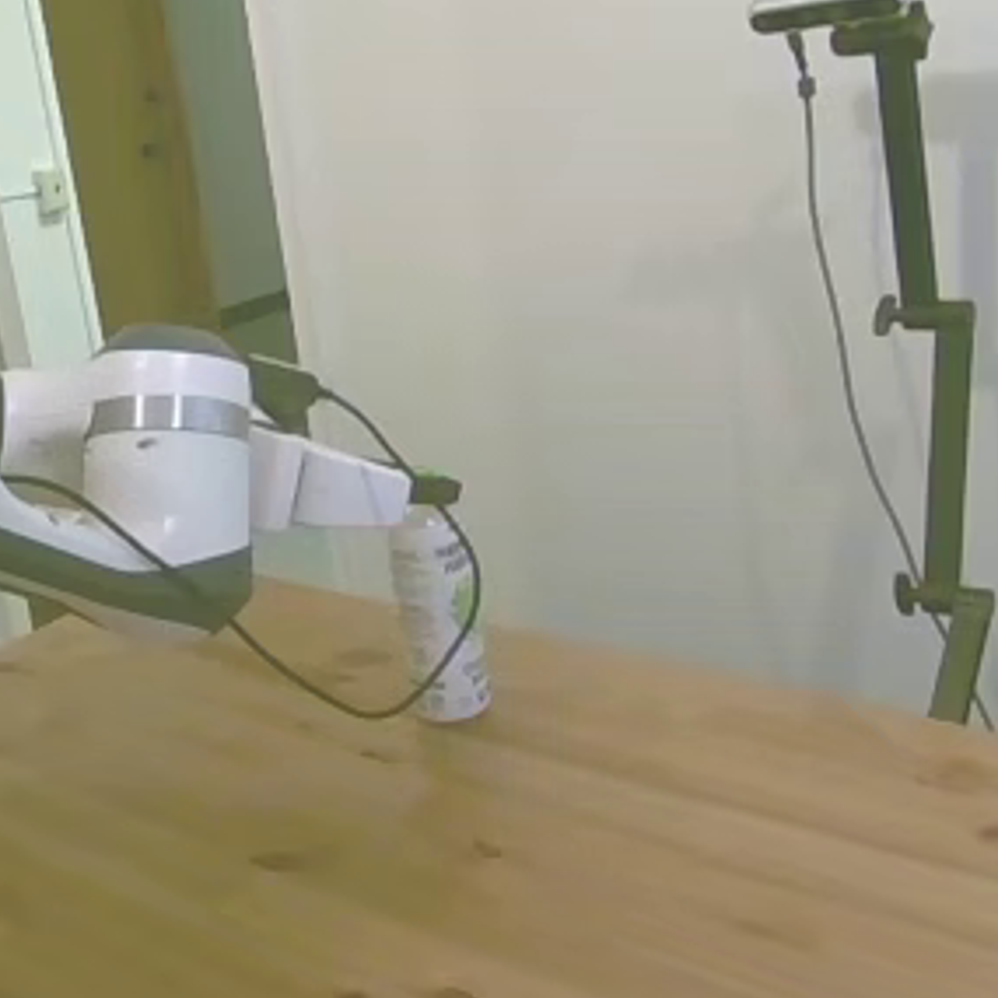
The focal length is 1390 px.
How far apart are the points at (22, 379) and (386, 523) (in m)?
0.245
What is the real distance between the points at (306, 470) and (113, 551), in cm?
18.1
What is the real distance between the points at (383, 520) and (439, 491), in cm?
13.0
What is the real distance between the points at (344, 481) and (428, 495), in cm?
14.5
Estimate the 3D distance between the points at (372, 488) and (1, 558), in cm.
28.1
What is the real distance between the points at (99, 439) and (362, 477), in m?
0.179
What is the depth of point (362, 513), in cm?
88.3
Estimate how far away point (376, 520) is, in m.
0.889
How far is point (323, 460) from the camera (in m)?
0.870
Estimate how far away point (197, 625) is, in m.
0.760
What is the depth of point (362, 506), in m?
0.882
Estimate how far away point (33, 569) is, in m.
0.680
